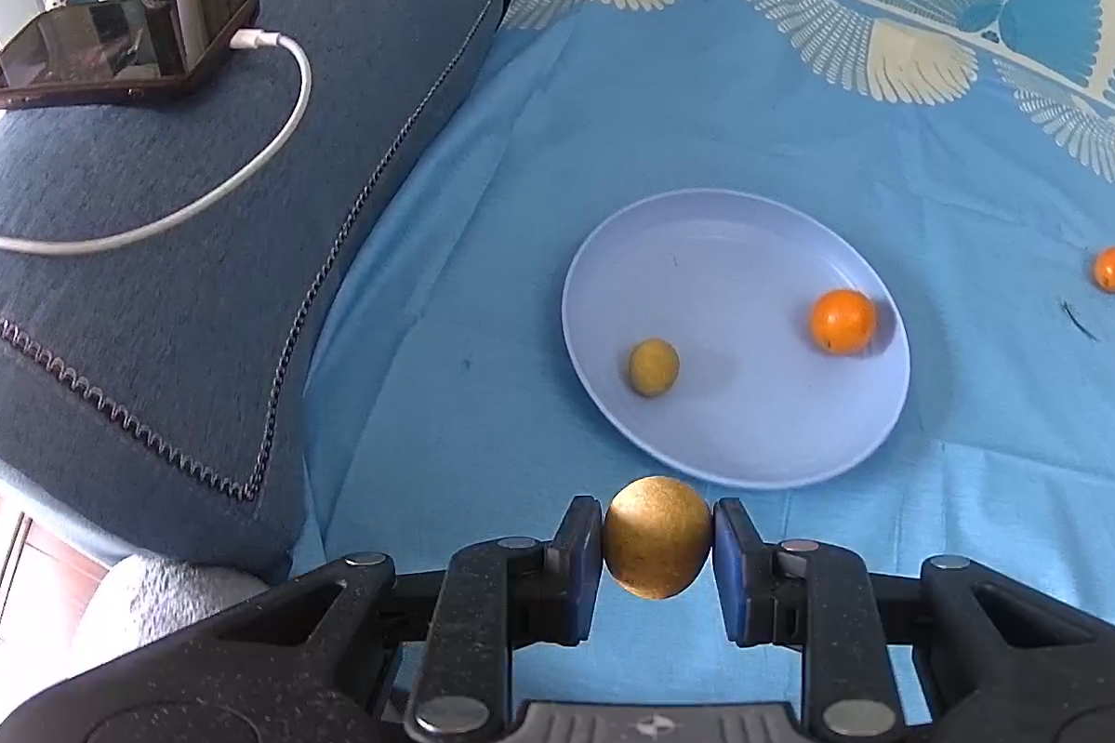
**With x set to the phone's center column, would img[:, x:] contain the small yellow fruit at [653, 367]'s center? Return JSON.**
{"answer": "yes"}

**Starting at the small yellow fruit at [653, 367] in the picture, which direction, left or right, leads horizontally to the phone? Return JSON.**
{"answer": "left"}

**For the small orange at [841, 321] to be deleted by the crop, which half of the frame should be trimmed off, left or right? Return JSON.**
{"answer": "right"}

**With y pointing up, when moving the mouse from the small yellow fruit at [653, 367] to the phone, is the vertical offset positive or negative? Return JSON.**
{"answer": "positive"}

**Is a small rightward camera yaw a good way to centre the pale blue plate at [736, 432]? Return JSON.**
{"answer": "yes"}

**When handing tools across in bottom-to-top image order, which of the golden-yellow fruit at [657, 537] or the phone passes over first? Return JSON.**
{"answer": "the golden-yellow fruit"}

